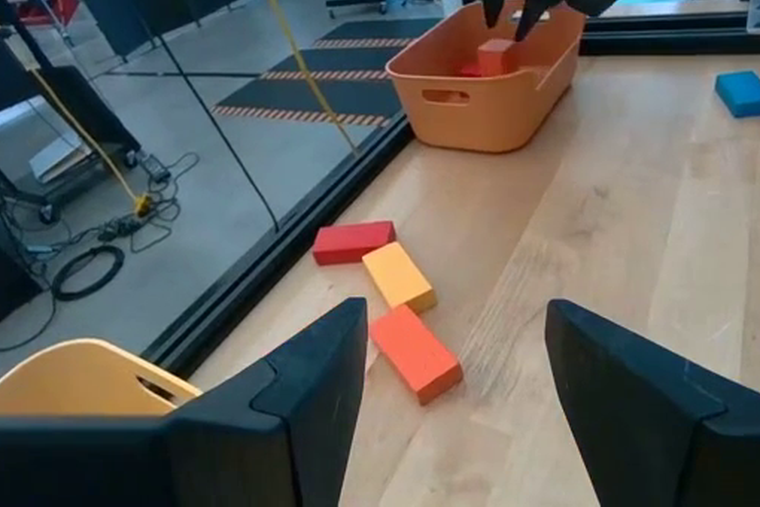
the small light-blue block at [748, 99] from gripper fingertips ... 422 mm
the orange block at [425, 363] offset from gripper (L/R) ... Left by 4 mm
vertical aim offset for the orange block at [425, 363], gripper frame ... Down by 98 mm
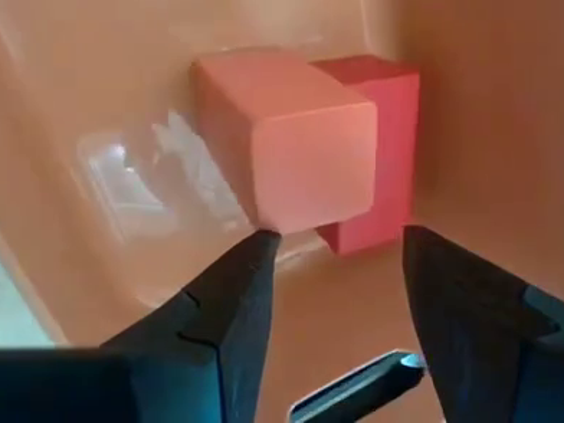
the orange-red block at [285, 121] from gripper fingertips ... 32 mm
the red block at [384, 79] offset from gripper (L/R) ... Right by 19 mm
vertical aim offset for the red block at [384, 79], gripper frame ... Up by 31 mm
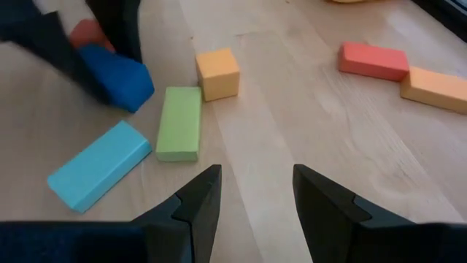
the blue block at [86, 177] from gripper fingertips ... 113 mm
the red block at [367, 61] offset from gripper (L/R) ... Right by 114 mm
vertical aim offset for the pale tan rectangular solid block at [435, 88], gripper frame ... Up by 19 mm
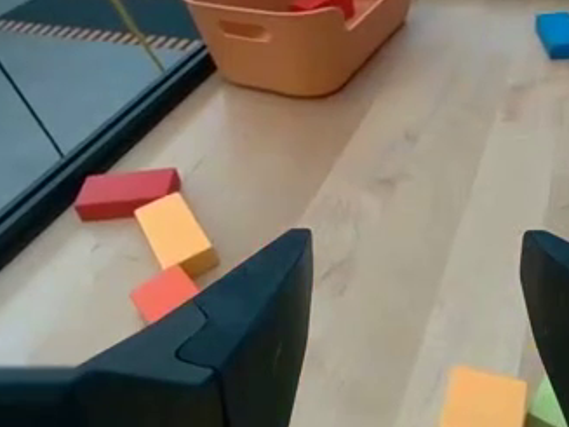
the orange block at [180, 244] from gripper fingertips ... 238 mm
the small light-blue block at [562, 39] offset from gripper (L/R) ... Right by 151 mm
